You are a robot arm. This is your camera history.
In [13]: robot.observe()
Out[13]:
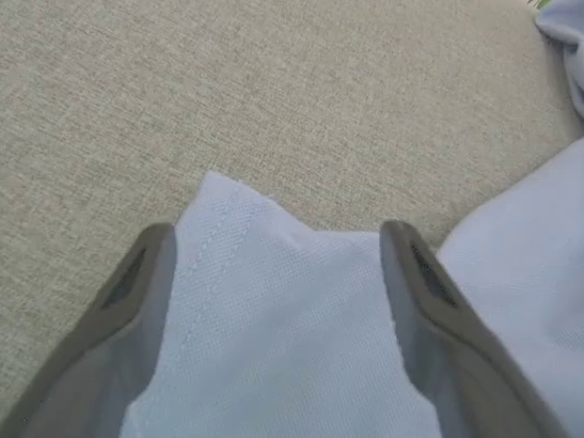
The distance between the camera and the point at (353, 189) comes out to 0.194 m.
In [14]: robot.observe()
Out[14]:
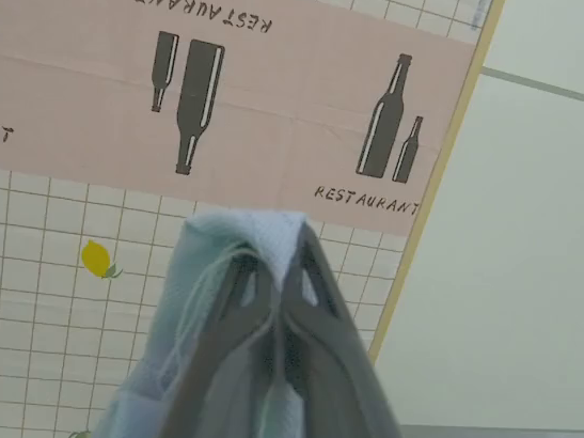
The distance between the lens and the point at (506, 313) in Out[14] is 1.138 m.
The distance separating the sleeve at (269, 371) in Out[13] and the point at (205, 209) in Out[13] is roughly 0.049 m.
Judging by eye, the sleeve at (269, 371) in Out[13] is 0.146 m from the camera.
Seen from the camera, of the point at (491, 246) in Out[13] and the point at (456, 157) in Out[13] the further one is the point at (456, 157) in Out[13].
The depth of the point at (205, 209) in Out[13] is 0.151 m.
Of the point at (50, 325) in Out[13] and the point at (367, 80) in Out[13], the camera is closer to the point at (50, 325) in Out[13].
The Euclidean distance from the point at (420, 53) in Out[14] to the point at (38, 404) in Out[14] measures 0.793 m.
